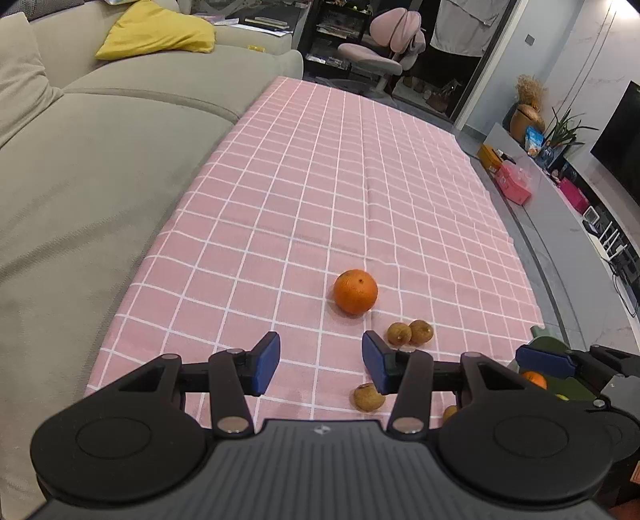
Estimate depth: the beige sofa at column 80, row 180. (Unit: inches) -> Approximately 12.3 inches
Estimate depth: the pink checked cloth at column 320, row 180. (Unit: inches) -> Approximately 17.8 inches
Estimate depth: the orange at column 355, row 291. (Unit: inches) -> Approximately 11.5 inches
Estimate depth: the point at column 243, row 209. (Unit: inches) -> Approximately 14.4 inches
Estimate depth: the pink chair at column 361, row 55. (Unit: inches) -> Approximately 64.8 inches
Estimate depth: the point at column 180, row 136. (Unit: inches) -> Approximately 17.9 inches
